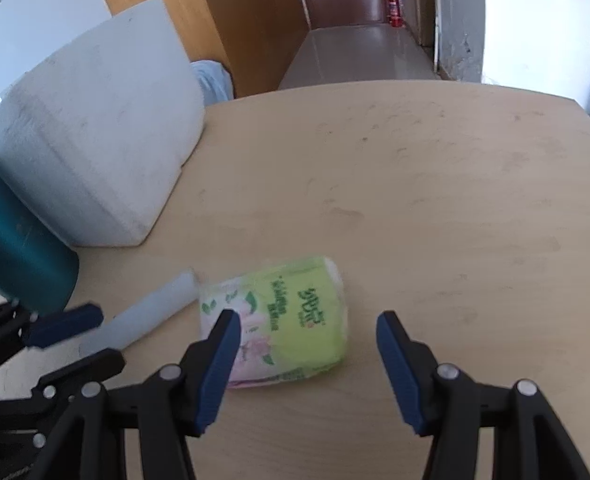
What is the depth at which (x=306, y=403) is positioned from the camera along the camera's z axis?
0.12m

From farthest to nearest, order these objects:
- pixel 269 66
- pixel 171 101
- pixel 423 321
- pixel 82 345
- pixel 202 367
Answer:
pixel 269 66
pixel 171 101
pixel 82 345
pixel 423 321
pixel 202 367

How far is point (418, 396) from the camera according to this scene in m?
0.07

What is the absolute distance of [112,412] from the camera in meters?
0.06

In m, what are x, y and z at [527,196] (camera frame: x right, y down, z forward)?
(0.159, -0.031, 0.149)

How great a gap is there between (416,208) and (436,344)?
0.09 metres

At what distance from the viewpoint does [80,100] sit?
137 millimetres

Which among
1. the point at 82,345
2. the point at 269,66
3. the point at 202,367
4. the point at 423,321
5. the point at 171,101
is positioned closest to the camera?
the point at 202,367

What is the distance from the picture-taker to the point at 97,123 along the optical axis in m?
0.16

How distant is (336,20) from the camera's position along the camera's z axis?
110.91 inches

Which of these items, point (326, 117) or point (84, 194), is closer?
point (84, 194)

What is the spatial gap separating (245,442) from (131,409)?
0.07 m

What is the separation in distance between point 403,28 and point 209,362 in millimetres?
3708

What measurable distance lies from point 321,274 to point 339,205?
0.06 meters

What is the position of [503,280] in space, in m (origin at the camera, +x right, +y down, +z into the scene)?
(0.112, 0.022, 0.125)

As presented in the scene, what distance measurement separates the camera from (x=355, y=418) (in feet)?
0.36

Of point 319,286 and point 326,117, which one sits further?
point 326,117

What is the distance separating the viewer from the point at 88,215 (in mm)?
184

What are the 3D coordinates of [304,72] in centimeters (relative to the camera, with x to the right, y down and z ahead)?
(6.3, -139.0, 210.7)

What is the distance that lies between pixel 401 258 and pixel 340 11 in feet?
12.56

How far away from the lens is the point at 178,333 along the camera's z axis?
0.513ft

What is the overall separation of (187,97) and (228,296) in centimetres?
21.6

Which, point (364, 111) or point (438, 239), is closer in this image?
point (438, 239)
